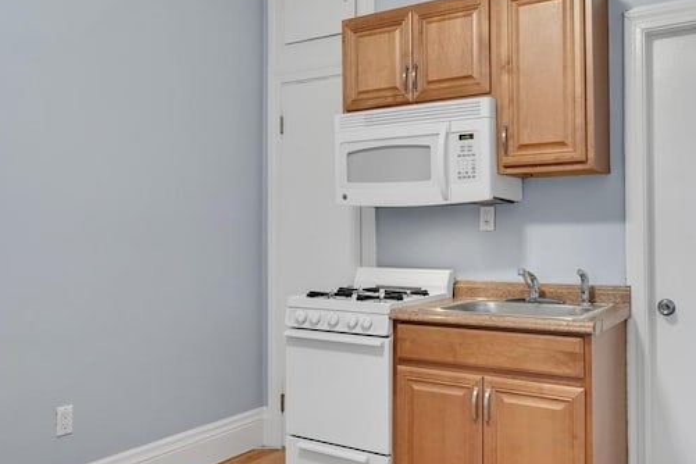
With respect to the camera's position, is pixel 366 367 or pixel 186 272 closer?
pixel 366 367

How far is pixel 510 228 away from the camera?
2.83m

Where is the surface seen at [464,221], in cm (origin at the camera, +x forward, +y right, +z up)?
(295, 55, 5)

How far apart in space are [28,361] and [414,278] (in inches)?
65.0

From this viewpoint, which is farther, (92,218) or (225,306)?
(225,306)

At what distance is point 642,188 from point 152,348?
2290mm

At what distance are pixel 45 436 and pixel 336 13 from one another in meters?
2.43

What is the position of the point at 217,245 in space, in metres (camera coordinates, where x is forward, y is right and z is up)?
(3.39, -0.69, -0.07)

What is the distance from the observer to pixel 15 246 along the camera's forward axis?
249cm

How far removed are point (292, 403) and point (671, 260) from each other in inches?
65.8

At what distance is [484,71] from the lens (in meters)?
2.56

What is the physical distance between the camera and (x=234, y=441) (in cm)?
344

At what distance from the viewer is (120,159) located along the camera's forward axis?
289cm

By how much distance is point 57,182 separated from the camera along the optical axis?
2633mm

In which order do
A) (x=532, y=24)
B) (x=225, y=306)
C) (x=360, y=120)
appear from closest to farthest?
1. (x=532, y=24)
2. (x=360, y=120)
3. (x=225, y=306)

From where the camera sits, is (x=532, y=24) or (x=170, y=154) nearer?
(x=532, y=24)

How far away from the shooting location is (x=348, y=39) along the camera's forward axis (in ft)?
9.62

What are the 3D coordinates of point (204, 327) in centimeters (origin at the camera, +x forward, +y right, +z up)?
(331, -74, -49)

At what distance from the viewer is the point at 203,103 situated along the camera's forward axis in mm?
3314

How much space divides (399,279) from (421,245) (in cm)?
20

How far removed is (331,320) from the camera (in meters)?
2.59

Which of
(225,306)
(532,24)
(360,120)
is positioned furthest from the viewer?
(225,306)

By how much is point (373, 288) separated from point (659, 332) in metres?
1.27
